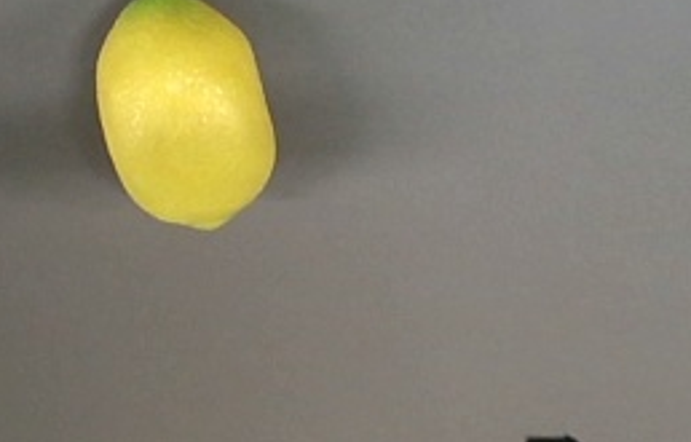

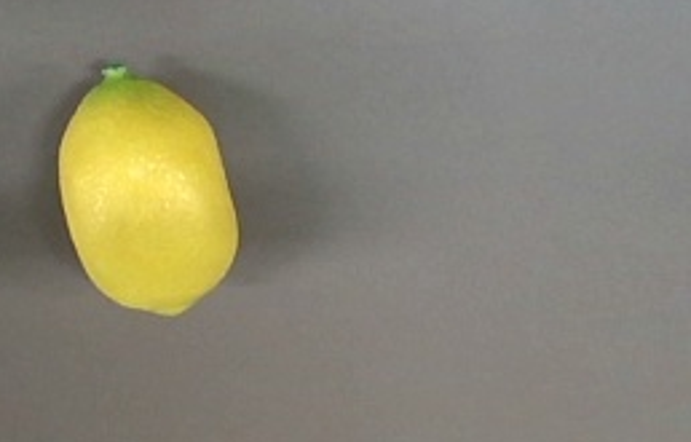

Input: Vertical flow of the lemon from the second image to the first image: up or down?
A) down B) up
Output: B
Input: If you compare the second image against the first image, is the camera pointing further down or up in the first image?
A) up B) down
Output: B
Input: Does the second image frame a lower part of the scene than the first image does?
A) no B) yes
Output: A
